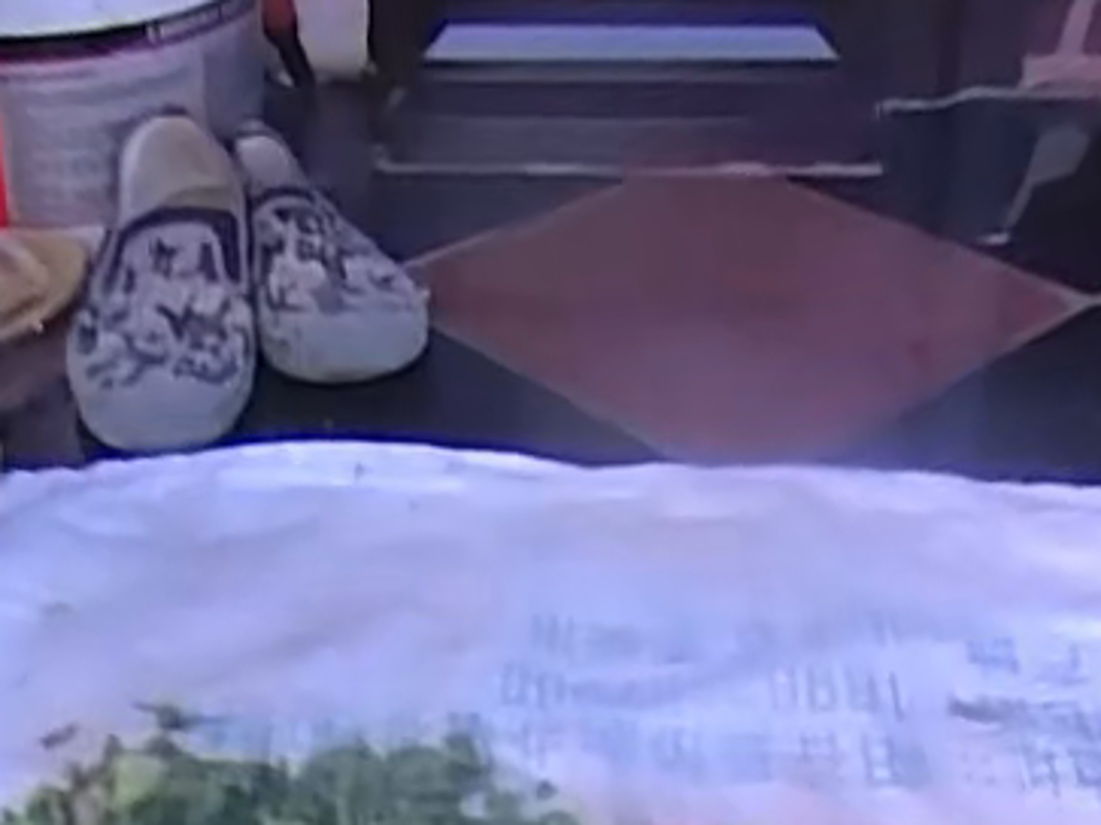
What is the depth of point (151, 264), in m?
0.933
